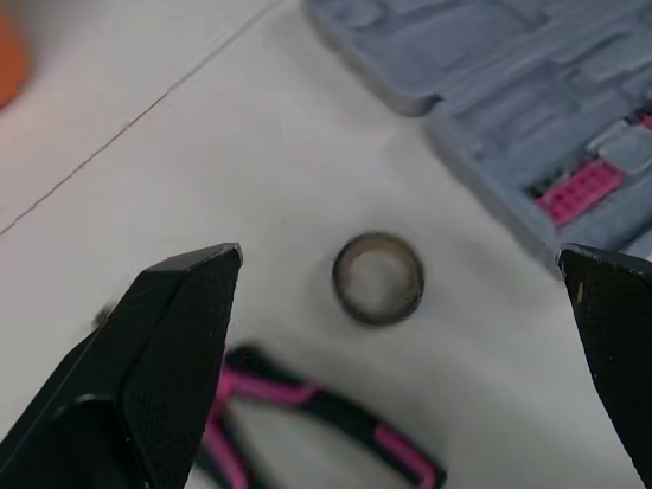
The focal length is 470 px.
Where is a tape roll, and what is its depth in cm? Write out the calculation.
Pixel: (379, 278)
Endpoints: (345, 245), (412, 312)
Apparent size = sqrt((412 - 345)**2 + (312 - 245)**2) = 95 px
True size ~ 4.5 cm
Distance from the camera = focal length * true size / apparent size = 470 * 4.5 / 95 = 22.3 cm
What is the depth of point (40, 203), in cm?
26.2
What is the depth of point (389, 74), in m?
0.276
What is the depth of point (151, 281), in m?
0.072
